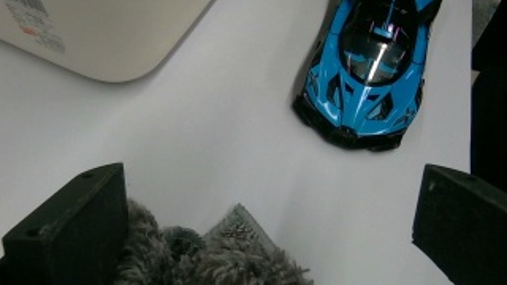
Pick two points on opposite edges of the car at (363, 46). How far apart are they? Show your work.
Real size: about 6.5 cm
Edges: (325, 32), (424, 69)
Size in the image = sqrt((424 - 325)^2 + (69 - 32)^2) = 106 px
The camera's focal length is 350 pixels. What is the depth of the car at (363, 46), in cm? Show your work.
Depth = focal length * real size / size in the image = 350 * 6.5 / 106 = 21.5 cm
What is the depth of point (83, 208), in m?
0.07
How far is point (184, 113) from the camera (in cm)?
20.8
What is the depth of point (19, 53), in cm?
21.8
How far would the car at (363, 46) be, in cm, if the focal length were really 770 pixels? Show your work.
Depth = focal length * real size / size in the image = 770 * 6.5 / 106 = 47.2 cm
